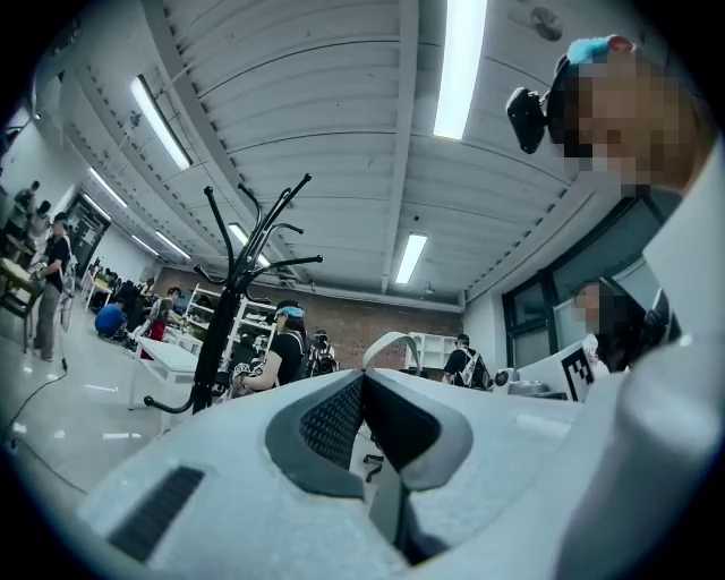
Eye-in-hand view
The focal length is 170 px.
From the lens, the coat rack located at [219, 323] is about 343 mm away.
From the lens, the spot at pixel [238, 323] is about 3256 mm away.
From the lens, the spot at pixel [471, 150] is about 1085 mm away.
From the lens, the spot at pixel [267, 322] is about 3208 mm away.
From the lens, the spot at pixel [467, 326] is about 3320 mm away.
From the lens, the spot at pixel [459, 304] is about 3475 mm away.
